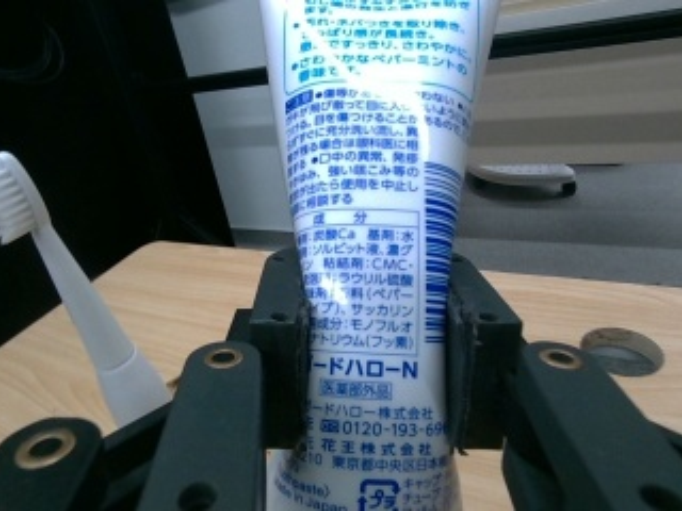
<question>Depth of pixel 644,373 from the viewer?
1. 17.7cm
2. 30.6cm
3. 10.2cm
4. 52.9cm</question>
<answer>2</answer>
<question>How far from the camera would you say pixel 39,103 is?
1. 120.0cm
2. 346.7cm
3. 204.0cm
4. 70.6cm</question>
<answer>1</answer>
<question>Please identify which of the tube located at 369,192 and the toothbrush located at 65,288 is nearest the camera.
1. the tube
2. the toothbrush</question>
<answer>1</answer>
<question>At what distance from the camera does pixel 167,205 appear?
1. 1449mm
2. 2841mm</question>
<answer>1</answer>
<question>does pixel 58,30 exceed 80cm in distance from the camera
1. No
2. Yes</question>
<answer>2</answer>
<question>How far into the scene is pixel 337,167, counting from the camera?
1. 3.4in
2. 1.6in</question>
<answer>1</answer>
